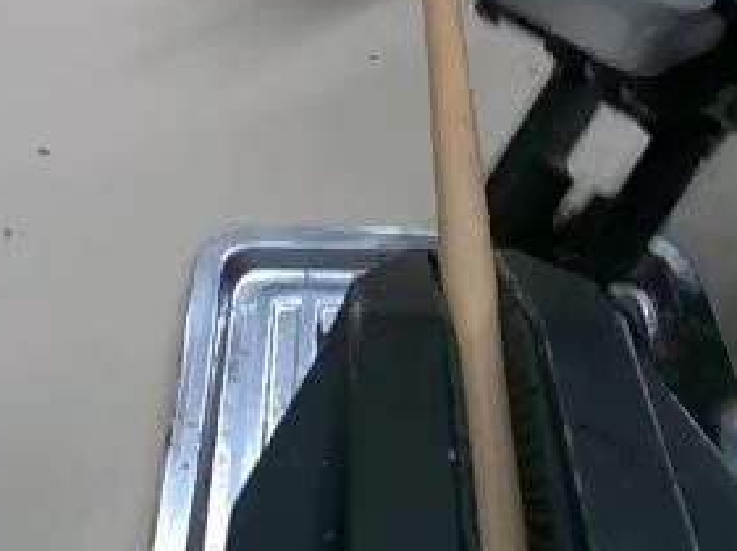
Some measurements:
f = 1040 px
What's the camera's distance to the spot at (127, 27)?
36.7 cm
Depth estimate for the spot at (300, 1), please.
38.3 cm
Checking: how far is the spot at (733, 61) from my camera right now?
20.5 cm
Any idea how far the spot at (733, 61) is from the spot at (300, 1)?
21.2 cm
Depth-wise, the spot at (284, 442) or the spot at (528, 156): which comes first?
The spot at (284, 442)
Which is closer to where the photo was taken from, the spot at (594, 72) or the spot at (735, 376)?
The spot at (594, 72)
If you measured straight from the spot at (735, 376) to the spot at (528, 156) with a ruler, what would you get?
8.5 cm
